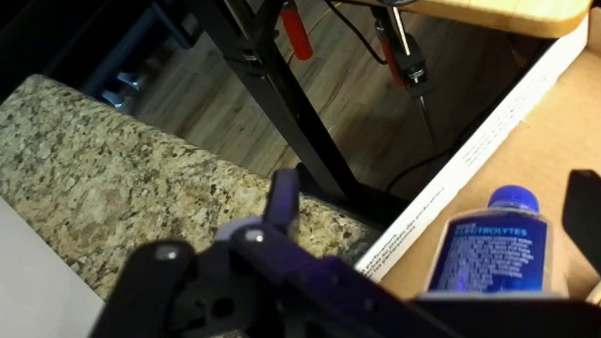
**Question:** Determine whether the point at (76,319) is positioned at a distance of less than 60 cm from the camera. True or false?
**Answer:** true

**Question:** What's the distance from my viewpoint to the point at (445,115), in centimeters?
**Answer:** Roughly 136.0 cm from the viewpoint.

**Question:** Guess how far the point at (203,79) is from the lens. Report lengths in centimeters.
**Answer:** Maybe 178.6 cm.

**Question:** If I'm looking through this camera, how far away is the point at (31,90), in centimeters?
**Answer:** Roughly 56.7 cm from the viewpoint.

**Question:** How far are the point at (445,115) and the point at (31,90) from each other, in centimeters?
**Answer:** The distance is about 106.3 cm.

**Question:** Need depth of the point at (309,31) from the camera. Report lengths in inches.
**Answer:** It's roughly 68.6 in from the lens.

